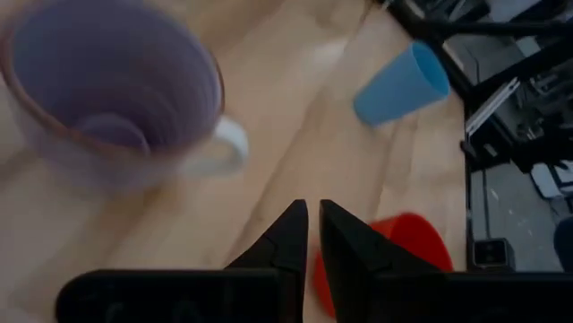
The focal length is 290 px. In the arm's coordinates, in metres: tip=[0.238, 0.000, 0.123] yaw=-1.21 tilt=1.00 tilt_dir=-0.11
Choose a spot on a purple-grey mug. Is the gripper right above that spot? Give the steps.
Purple-grey mug: at (140, 126)
Spot straight below the gripper: (193, 264)
Error right in the image ≈ -0.059 m
Error up in the image ≈ 0.084 m
Image right, in the arm's axes = (cos(yaw), sin(yaw)) = (cos(-1.21), sin(-1.21)) = (0.353, -0.936)
Image up, in the arm's axes = (-sin(yaw), cos(yaw)) = (0.936, 0.353)
Move = error right * image right + error up * image up = -0.059 * (0.353, -0.936) + 0.084 * (0.936, 0.353) = (0.058, 0.085) m
Target = tip + move = (0.238, 0.000) + (0.058, 0.085) = (0.296, 0.085) m
Length of the move = sqrt(0.058^2 + 0.085^2) = 0.103 m
Lined up (within 0.02 m)? 0.103 >= 0.02, so no
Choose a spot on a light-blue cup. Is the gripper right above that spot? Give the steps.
Light-blue cup: at (408, 85)
Spot straight below the gripper: (193, 264)
Error right in the image ≈ 0.187 m
Error up in the image ≈ 0.204 m
Image right, in the arm's axes = (cos(yaw), sin(yaw)) = (cos(-1.21), sin(-1.21)) = (0.353, -0.936)
Image up, in the arm's axes = (-sin(yaw), cos(yaw)) = (0.936, 0.353)
Move = error right * image right + error up * image up = 0.187 * (0.353, -0.936) + 0.204 * (0.936, 0.353) = (0.257, -0.103) m
Target = tip + move = (0.238, 0.000) + (0.257, -0.103) = (0.495, -0.103) m
Length of the move = sqrt(0.257^2 + (-0.103)^2) = 0.277 m
Lined up (within 0.02 m)? 0.277 >= 0.02, so no
